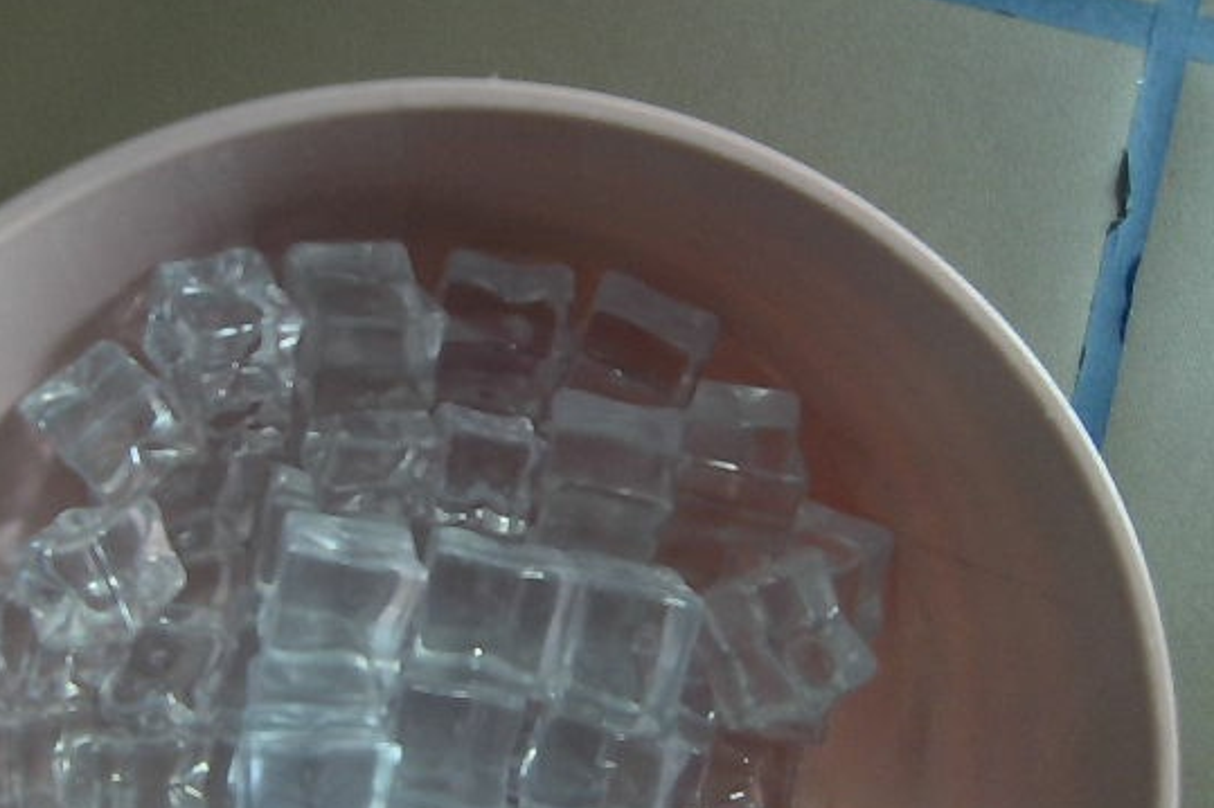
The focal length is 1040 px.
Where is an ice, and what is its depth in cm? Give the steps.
Pixel: (104, 413)
Edges: (64, 369), (159, 476)
Span in pixels = sqrt((159 - 64)^2 + (476 - 369)^2) = 143 px
Actual span ≈ 2.3 cm
Depth = focal length * actual span / span in pixels = 1040 * 2.3 / 143 = 16.7 cm
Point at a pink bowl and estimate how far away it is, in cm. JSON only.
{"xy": [1005, 761], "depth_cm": 17.2}
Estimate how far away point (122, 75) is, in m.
0.213
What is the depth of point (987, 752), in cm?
17.6
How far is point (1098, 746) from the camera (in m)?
0.155
